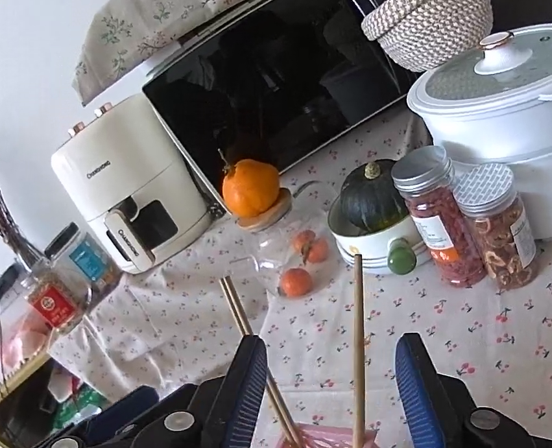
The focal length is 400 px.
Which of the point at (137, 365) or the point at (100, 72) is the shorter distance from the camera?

The point at (100, 72) is closer to the camera.

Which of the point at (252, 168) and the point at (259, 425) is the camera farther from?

the point at (252, 168)

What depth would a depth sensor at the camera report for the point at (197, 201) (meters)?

0.740 m from the camera.

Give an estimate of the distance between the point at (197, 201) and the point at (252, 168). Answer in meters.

About 0.257 m, straight-line.

